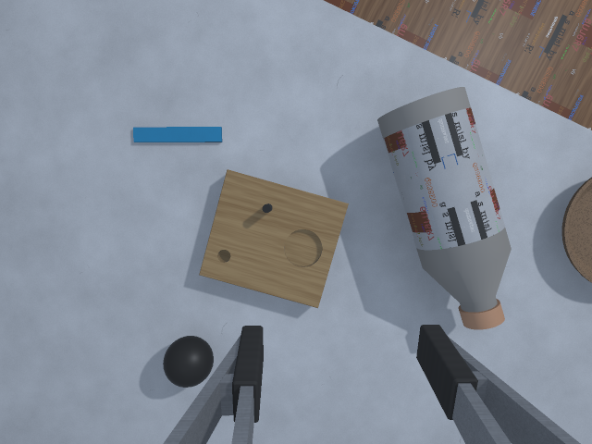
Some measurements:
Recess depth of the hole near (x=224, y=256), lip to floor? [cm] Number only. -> 0.8
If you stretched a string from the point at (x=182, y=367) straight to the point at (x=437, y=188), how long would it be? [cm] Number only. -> 22.9
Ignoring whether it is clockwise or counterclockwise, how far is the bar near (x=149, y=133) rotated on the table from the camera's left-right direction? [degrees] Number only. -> 0
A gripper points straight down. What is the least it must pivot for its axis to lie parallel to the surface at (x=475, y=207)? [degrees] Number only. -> 80
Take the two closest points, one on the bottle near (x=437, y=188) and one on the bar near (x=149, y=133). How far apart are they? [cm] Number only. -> 12.6
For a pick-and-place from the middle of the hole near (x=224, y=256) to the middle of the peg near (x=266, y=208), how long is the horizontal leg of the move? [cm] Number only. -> 5.3
